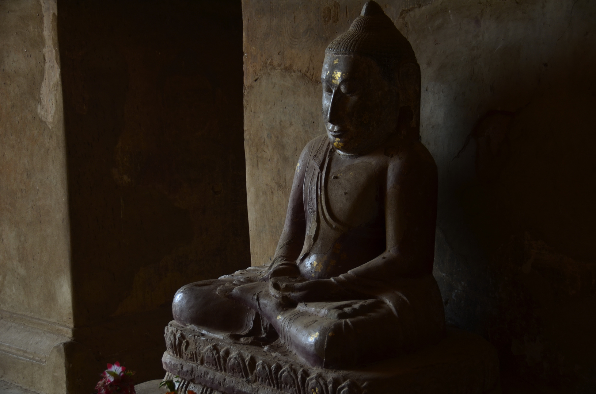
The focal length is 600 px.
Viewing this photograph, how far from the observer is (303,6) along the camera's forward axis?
3.29 m

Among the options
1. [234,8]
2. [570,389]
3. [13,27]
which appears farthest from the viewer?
[234,8]

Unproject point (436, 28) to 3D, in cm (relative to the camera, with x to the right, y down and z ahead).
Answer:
(64, -78, 278)

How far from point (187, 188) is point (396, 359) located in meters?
3.23

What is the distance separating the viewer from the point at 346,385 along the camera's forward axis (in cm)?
191

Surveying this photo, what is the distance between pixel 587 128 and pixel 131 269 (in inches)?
135

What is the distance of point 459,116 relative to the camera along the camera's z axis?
2727 mm

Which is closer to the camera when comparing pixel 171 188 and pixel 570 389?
pixel 570 389

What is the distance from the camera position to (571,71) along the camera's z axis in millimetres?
2283

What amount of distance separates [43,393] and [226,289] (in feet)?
8.06

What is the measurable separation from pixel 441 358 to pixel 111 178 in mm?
3090

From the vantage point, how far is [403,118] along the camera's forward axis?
8.13ft

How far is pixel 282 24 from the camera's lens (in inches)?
134

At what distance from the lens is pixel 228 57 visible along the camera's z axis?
518 centimetres

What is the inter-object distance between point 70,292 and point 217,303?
2155 mm

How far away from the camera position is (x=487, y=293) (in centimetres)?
265

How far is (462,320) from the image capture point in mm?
2781

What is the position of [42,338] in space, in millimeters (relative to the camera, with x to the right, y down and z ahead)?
(-1833, 1015, 4312)

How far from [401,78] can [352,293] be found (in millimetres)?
889

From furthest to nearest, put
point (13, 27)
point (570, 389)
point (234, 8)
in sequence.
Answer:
point (234, 8), point (13, 27), point (570, 389)

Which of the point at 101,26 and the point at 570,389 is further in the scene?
the point at 101,26

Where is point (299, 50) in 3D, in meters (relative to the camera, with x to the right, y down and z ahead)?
(0.01, -0.81, 3.33)
